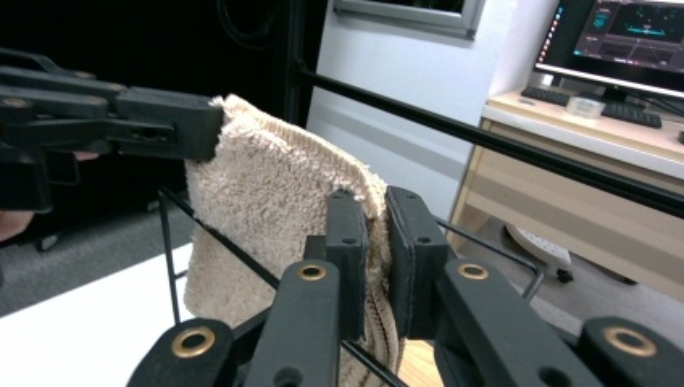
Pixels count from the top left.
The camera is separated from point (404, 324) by 0.083 m.
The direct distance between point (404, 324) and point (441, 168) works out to 1.377 m.
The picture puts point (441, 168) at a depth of 1.400 m.
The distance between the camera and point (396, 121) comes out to 1.478 m.
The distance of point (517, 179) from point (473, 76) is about 0.398 m.
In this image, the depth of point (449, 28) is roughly 1.187 m.
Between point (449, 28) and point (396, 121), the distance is 0.414 m.
